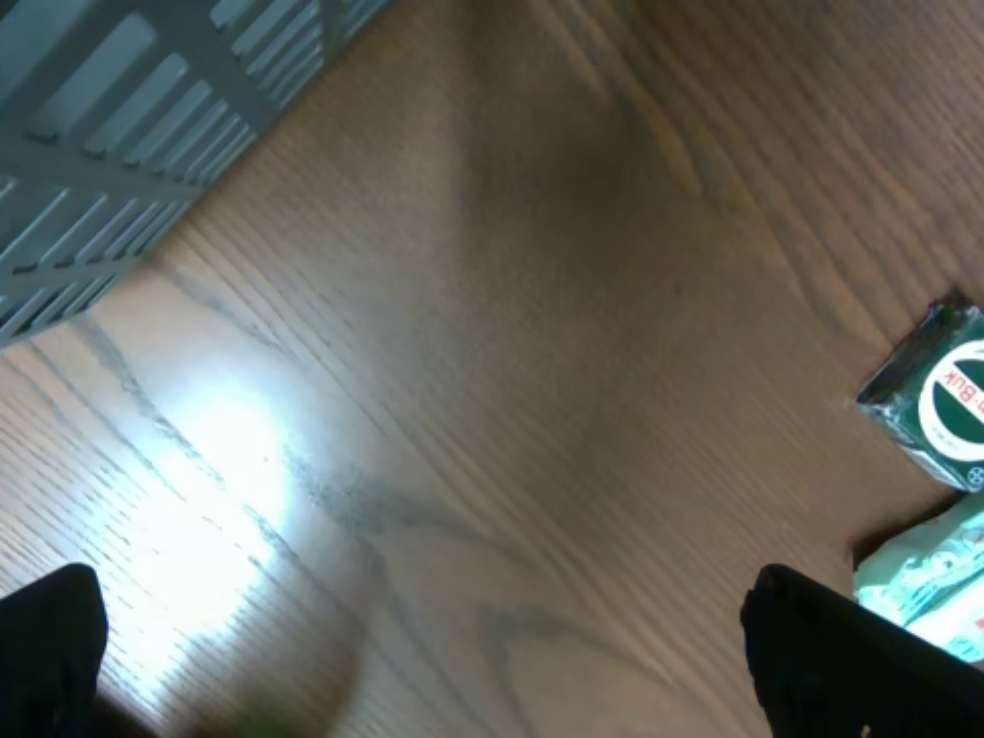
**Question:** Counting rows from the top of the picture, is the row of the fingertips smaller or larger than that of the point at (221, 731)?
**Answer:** Smaller

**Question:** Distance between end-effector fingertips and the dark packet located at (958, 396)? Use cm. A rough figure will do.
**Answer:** 32 centimetres

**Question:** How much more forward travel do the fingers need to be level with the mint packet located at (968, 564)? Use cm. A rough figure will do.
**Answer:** 16 centimetres

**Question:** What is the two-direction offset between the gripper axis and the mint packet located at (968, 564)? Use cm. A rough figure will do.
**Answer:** Right by 25 centimetres and down by 14 centimetres

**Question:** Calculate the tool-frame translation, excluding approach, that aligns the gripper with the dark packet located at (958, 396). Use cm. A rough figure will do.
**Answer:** Right by 24 centimetres and down by 7 centimetres

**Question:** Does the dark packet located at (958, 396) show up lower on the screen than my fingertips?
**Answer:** No

